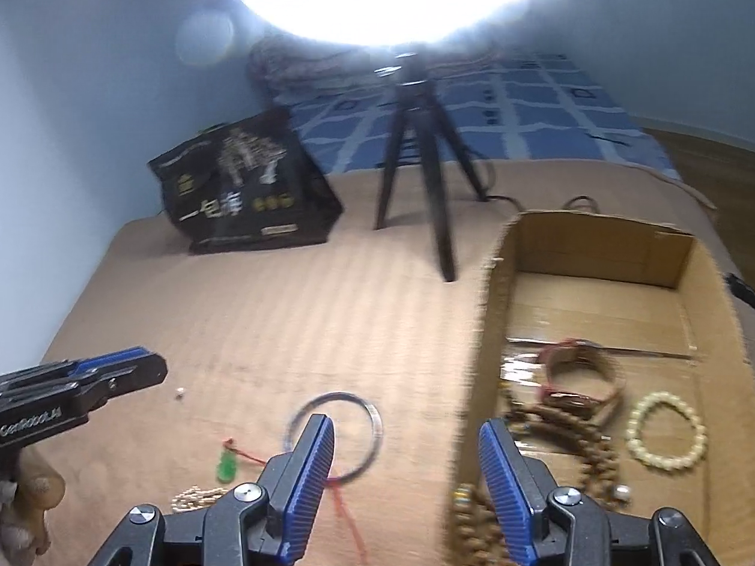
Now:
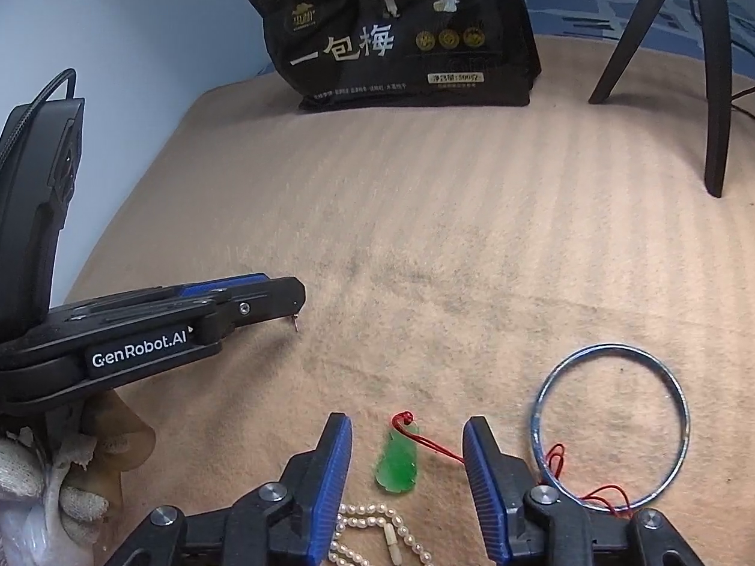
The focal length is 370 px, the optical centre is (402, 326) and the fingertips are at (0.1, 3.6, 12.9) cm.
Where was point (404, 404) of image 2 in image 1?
[231, 436]
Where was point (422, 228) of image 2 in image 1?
[247, 339]
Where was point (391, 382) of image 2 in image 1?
[226, 425]
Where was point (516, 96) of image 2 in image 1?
[318, 237]
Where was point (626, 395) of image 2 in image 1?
[342, 419]
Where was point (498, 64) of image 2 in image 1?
[303, 217]
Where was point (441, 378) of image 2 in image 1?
[250, 421]
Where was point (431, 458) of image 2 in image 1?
[243, 461]
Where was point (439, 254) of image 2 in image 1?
[254, 354]
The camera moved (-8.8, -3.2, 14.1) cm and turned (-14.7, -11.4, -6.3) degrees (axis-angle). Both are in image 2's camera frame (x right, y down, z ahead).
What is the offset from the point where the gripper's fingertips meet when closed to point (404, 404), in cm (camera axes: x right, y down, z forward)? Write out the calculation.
In image 1: (231, 436)
Lens distortion: too large to triangulate
Depth ≈ 16.2 cm
Right of the camera = (x - centre x) × depth / focal length = (404 - 402) × 16.2 / 370 = 0.1 cm
Down from the camera = (y - centre y) × depth / focal length = (404 - 326) × 16.2 / 370 = 3.4 cm
Offset = (right, down, depth) - fingertips = (0.1, 3.4, 16.2) - (0.1, 3.6, 12.9) = (0.0, -0.2, 3.3) cm
Between the fingers? no
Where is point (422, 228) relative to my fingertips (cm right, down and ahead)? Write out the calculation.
In image 1: (247, 339)
Lens distortion: too large to triangulate
Depth ≈ 20.5 cm
Right of the camera ≈ 1.2 cm
Down from the camera ≈ -5.6 cm
Offset = (right, down, depth) - fingertips = (1.2, -5.6, 20.5) - (0.1, 3.6, 12.9) = (1.1, -9.2, 7.6) cm
Between the fingers? no
